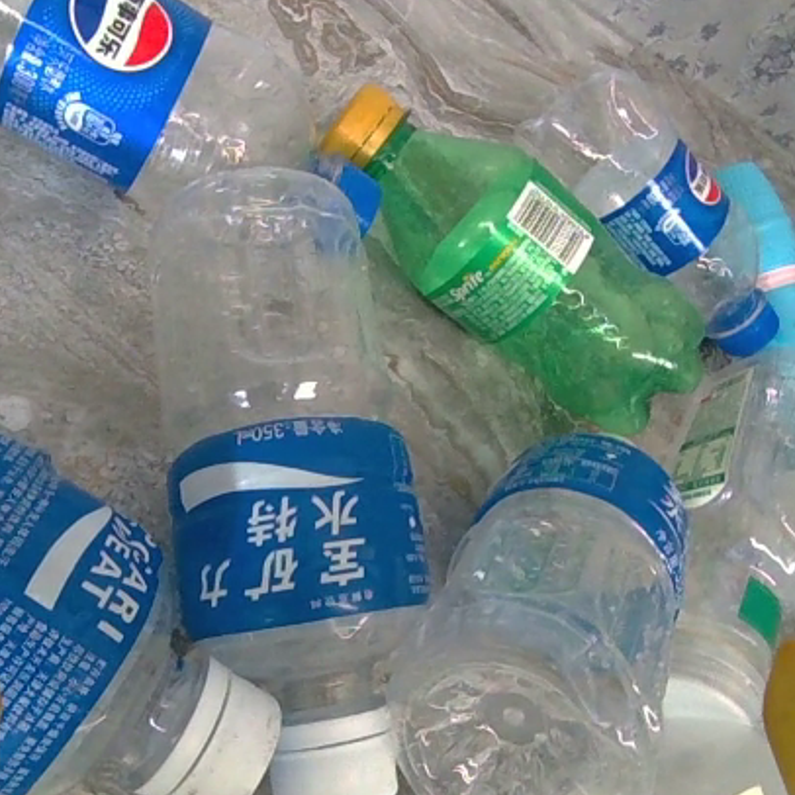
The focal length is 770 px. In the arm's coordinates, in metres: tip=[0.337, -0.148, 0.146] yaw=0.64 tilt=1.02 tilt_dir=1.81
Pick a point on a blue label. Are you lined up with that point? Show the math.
Blue label: at (6, 562)
Where the gripper would land if lowered vertically: (161, 722)
Error right in the picture ~ -0.037 m
Error up in the picture ~ 0.024 m
Picture right, in the arm's axes = (cos(yaw), sin(yaw)) = (cos(0.64), sin(0.64)) = (0.802, 0.597)
Picture up, in the arm's axes = (-sin(yaw), cos(yaw)) = (-0.597, 0.802)
Move = error right * picture right + error up * picture up = -0.037 * (0.802, 0.597) + 0.024 * (-0.597, 0.802) = (-0.044, -0.003) m
Goal = tip + move = (0.337, -0.148) + (-0.044, -0.003) = (0.293, -0.151) m
Length of the move = sqrt((-0.044)**2 + (-0.003)**2) = 0.044 m
Lined up (within 0.02 m)? 0.044 >= 0.02, so no
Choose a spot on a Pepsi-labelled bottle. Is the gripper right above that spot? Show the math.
Pepsi-labelled bottle: at (24, 26)
Where the gripper would land if lowered vertically: (161, 722)
Error right in the picture ~ -0.058 m
Error up in the picture ~ 0.160 m
Picture right, in the arm's axes = (cos(yaw), sin(yaw)) = (cos(0.64), sin(0.64)) = (0.802, 0.597)
Picture up, in the arm's axes = (-sin(yaw), cos(yaw)) = (-0.597, 0.802)
Move = error right * picture right + error up * picture up = -0.058 * (0.802, 0.597) + 0.160 * (-0.597, 0.802) = (-0.142, 0.094) m
Goal = tip + move = (0.337, -0.148) + (-0.142, 0.094) = (0.195, -0.054) m
Length of the move = sqrt((-0.142)**2 + 0.094**2) = 0.170 m
Lined up (within 0.02 m)? 0.170 >= 0.02, so no
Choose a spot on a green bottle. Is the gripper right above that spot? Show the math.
Green bottle: at (494, 241)
Where the gripper would land if lowered vertically: (161, 722)
Error right in the picture ~ 0.091 m
Error up in the picture ~ 0.149 m
Picture right, in the arm's axes = (cos(yaw), sin(yaw)) = (cos(0.64), sin(0.64)) = (0.802, 0.597)
Picture up, in the arm's axes = (-sin(yaw), cos(yaw)) = (-0.597, 0.802)
Move = error right * picture right + error up * picture up = 0.091 * (0.802, 0.597) + 0.149 * (-0.597, 0.802) = (-0.016, 0.174) m
Goal = tip + move = (0.337, -0.148) + (-0.016, 0.174) = (0.321, 0.026) m
Length of the move = sqrt((-0.016)**2 + 0.174**2) = 0.175 m
Lined up (within 0.02 m)? 0.175 >= 0.02, so no
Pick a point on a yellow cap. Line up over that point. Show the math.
Yellow cap: at (371, 114)
Where the gripper would land if lowered vertically: (161, 722)
Error right in the picture ~ 0.047 m
Error up in the picture ~ 0.188 m
Picture right, in the arm's axes = (cos(yaw), sin(yaw)) = (cos(0.64), sin(0.64)) = (0.802, 0.597)
Picture up, in the arm's axes = (-sin(yaw), cos(yaw)) = (-0.597, 0.802)
Move = error right * picture right + error up * picture up = 0.047 * (0.802, 0.597) + 0.188 * (-0.597, 0.802) = (-0.075, 0.179) m
Goal = tip + move = (0.337, -0.148) + (-0.075, 0.179) = (0.262, 0.031) m
Length of the move = sqrt((-0.075)**2 + 0.179**2) = 0.194 m
Lined up to begin with (within 0.02 m)? 0.194 >= 0.02, so no
